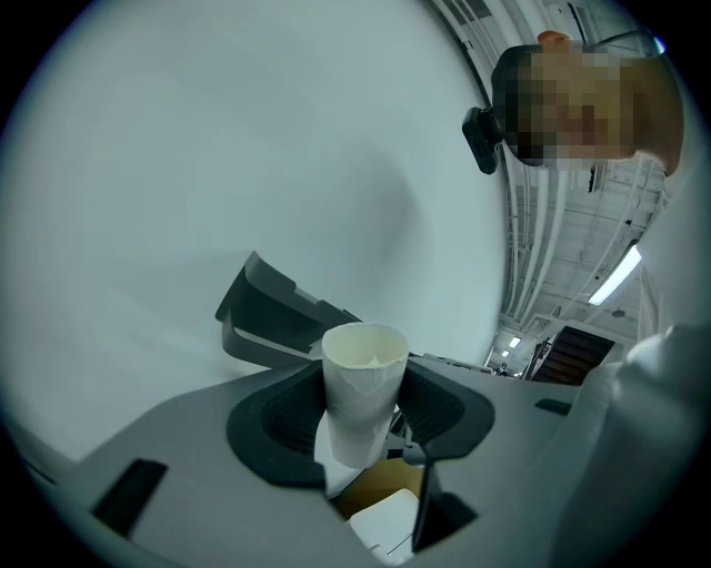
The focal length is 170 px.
Of the two, the spot at pixel <342, 283> and the spot at pixel <424, 227>, the one nearest the camera is the spot at pixel <342, 283>.
Of the two, the spot at pixel <421, 202> and the spot at pixel <476, 291>, the one nearest the camera is the spot at pixel <421, 202>.
Of the two, the spot at pixel <349, 303> and the spot at pixel <268, 153>, the one nearest the camera is the spot at pixel <268, 153>.
